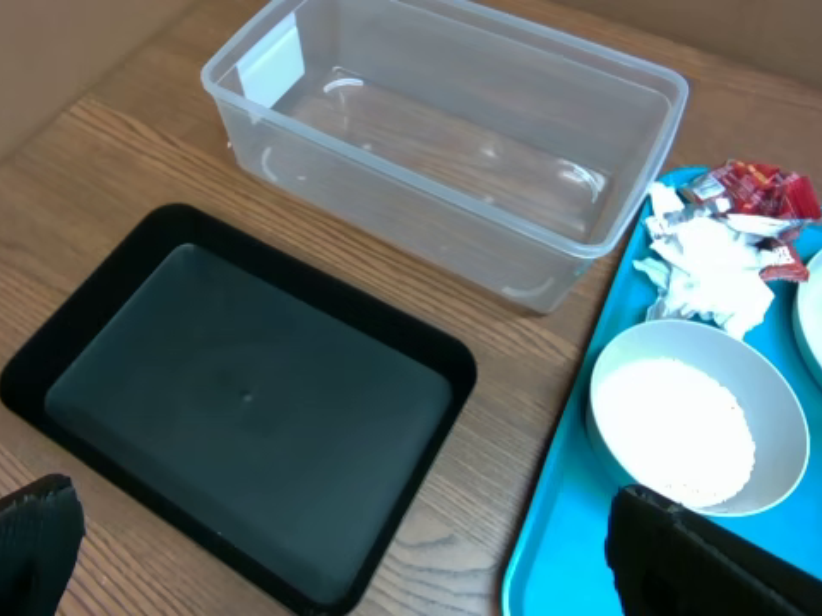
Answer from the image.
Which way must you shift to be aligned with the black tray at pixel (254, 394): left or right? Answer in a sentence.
Compared with the jaws, the black tray at pixel (254, 394) is off to the left.
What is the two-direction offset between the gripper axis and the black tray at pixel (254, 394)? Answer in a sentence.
The alignment correction needed for the black tray at pixel (254, 394) in the gripper's own frame is 6.5 centimeters left and 15.3 centimeters down.
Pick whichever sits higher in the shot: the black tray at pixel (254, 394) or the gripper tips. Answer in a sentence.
The black tray at pixel (254, 394) is higher in the shot.
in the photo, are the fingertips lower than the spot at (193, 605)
No.
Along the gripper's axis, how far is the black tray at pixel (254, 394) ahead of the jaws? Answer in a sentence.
The forward offset of the black tray at pixel (254, 394) from the gripper's fingertips along the gripper's axis is 25.3 centimeters.
